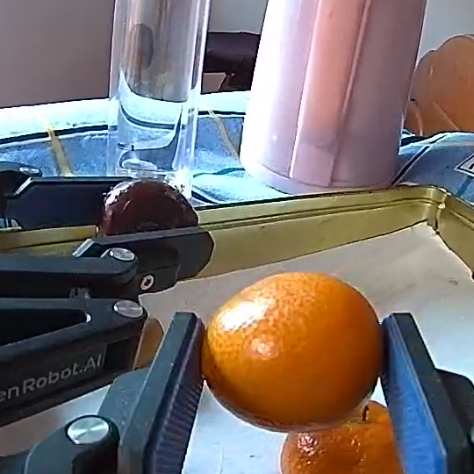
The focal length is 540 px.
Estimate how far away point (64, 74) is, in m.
1.890
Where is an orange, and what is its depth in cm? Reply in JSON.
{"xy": [293, 350], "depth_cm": 10.2}
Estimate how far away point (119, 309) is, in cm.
12.1
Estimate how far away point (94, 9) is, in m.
1.991
